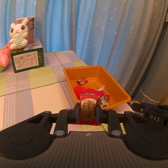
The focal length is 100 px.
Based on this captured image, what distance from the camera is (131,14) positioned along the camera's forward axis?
2.318ft

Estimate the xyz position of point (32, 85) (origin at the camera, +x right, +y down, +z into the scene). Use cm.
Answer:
(-25.8, 0.8, 43.5)

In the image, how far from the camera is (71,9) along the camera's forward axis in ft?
1.92

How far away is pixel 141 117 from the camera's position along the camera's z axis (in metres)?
0.08

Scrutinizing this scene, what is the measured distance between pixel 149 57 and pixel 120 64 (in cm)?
42.1

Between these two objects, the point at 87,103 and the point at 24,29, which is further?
the point at 24,29

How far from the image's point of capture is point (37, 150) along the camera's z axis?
0.04 meters

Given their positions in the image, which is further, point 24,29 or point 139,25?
point 139,25

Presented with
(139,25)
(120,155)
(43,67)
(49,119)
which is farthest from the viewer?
(139,25)

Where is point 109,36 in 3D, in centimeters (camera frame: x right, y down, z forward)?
(24.9, -47.8, 86.0)

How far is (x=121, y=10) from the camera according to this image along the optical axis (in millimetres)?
678

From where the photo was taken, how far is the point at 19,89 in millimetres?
400

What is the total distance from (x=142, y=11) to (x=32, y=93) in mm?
1209

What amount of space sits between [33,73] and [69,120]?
50.8cm

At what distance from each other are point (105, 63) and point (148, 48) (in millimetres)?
635

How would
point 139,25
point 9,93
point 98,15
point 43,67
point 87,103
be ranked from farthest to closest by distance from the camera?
point 139,25
point 98,15
point 43,67
point 9,93
point 87,103

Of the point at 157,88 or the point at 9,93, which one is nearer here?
the point at 9,93

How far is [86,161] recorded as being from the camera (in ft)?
0.12

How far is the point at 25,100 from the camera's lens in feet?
1.18

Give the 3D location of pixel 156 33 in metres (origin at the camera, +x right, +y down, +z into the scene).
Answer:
(0.890, -0.624, 0.820)

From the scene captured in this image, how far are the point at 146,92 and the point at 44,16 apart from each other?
1.39 meters

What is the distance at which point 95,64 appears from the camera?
1.01 meters

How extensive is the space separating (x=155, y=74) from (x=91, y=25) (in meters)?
0.89
